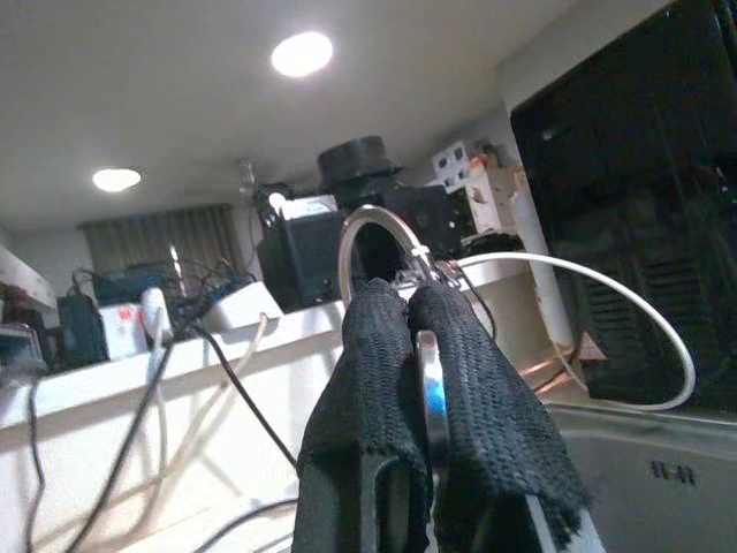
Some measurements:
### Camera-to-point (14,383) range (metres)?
~0.453 metres

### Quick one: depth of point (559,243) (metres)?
~0.676 metres

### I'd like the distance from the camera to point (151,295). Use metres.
~0.555 metres

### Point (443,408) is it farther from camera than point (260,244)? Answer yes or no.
no

